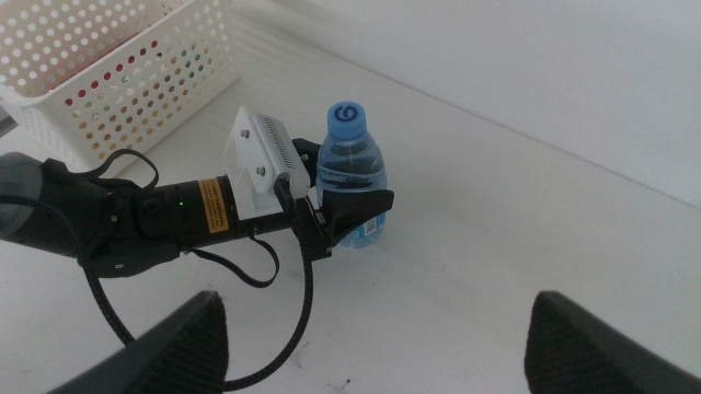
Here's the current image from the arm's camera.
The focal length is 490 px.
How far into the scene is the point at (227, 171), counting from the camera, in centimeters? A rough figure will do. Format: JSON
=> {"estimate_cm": 39}
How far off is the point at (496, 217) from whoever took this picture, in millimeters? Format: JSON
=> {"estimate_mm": 542}
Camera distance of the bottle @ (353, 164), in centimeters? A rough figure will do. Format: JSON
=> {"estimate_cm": 40}
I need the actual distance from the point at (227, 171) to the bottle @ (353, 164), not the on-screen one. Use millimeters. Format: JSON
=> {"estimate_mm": 100}
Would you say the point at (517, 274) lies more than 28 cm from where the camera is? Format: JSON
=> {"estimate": true}
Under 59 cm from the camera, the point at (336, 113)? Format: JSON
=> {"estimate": true}
